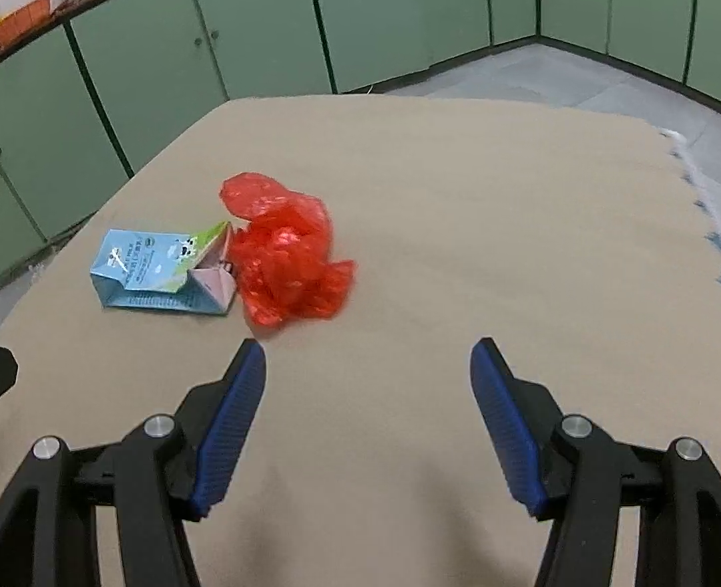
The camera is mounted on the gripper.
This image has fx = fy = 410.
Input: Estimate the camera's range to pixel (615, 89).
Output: Around 140.1cm
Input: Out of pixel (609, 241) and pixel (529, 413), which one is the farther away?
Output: Pixel (609, 241)
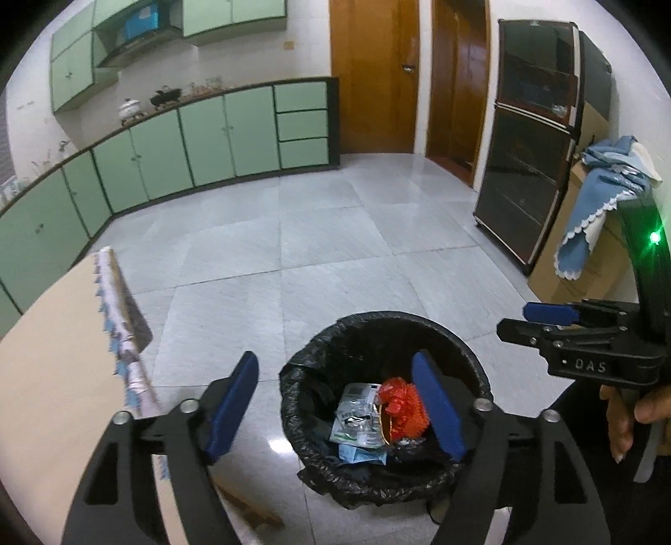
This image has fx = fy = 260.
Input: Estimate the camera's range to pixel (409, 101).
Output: Around 198.9cm
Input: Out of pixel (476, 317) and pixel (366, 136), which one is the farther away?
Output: Pixel (366, 136)
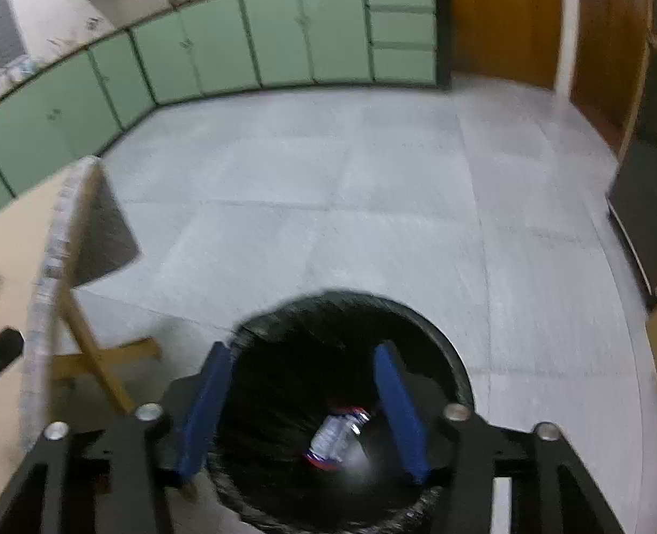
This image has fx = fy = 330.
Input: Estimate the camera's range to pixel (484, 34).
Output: Around 165.5cm
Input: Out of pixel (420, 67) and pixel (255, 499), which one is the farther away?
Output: Pixel (420, 67)
